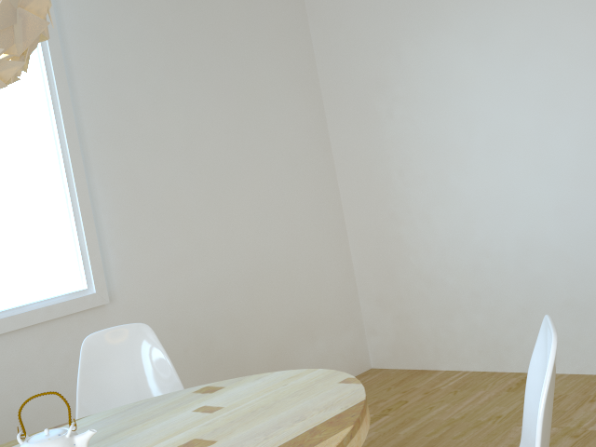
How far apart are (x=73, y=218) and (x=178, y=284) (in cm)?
71

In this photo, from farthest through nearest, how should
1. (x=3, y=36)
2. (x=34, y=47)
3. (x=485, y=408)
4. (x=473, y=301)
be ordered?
1. (x=473, y=301)
2. (x=485, y=408)
3. (x=34, y=47)
4. (x=3, y=36)

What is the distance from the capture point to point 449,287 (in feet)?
16.2

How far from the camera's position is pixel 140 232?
419 centimetres

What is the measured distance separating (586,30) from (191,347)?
261 cm

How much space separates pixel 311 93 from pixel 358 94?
31cm

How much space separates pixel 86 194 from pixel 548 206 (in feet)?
7.90

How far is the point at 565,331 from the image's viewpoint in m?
4.48

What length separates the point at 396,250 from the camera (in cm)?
515

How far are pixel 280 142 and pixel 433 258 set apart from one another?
1159 millimetres

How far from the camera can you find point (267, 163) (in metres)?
4.91

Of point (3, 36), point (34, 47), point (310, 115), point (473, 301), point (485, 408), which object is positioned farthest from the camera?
point (310, 115)

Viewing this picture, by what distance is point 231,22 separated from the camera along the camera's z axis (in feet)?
15.7

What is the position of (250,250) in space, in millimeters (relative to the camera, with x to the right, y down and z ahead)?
(-274, 156, 4735)

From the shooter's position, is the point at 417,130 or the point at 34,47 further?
the point at 417,130

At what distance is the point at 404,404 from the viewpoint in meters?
4.53

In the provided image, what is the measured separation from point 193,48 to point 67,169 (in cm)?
110

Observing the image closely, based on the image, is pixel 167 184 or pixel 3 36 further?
pixel 167 184

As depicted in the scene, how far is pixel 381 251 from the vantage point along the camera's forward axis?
523 centimetres

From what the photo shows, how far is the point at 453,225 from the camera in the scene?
15.9 ft

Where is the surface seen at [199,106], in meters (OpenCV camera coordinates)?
(-0.54, -0.65, 4.56)

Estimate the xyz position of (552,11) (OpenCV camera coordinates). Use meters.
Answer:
(1.32, -1.10, 4.22)

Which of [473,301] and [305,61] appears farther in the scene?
[305,61]
